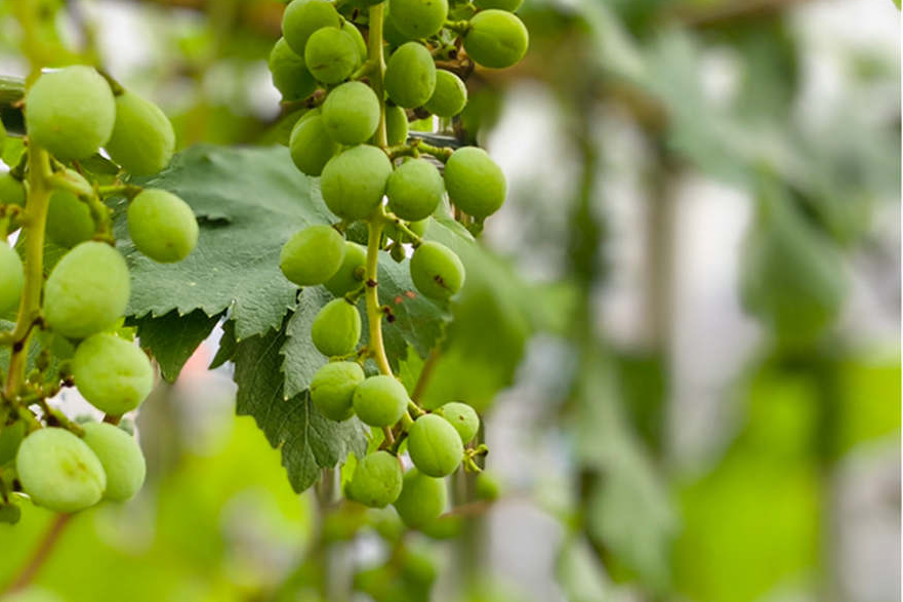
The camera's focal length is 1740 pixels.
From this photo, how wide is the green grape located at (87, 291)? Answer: about 1.6 cm
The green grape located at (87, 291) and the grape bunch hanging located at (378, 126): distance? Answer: about 7.6 cm
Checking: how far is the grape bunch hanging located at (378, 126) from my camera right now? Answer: about 36.4 cm
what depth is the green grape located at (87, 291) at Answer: about 32.5 cm
